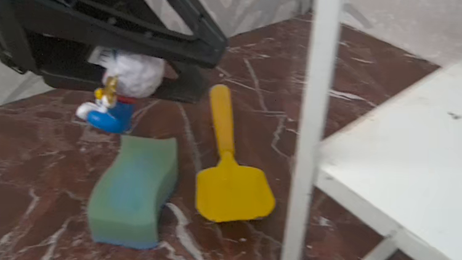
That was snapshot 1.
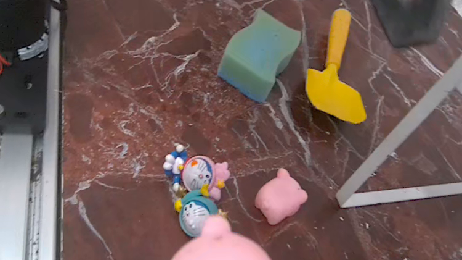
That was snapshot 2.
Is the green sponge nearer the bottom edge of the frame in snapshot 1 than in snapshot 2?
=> yes
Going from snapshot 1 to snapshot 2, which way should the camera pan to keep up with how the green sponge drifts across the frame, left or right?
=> right
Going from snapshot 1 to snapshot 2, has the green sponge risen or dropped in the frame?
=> risen
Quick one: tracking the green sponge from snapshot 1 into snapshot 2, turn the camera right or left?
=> right
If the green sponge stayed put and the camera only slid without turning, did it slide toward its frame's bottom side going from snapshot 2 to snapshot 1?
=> no
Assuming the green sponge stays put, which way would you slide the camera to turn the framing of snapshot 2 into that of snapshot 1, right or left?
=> right
